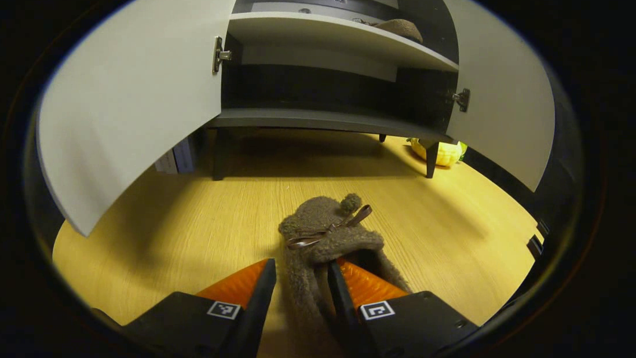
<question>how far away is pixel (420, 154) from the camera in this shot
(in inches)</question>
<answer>22</answer>
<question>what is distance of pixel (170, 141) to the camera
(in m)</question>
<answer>0.12</answer>
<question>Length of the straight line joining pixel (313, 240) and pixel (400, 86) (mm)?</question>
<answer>595</answer>
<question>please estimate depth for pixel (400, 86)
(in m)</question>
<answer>0.49</answer>
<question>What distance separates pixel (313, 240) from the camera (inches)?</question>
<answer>6</answer>
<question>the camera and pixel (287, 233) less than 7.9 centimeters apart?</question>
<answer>nope</answer>
